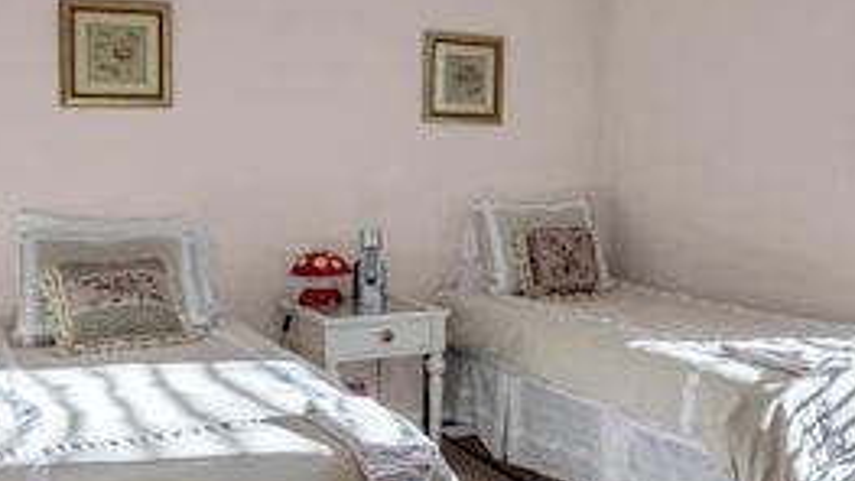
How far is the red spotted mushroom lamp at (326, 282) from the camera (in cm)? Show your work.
Endpoints: (289, 274), (353, 274)
Actual span ≈ 26.1 cm
Span in the image = 353 − 289 = 64 px
Focal length ≈ 990 px
Distance from the camera = focal length × actual span ÷ span in the image = 990 × 26.1 ÷ 64 = 403.7 cm
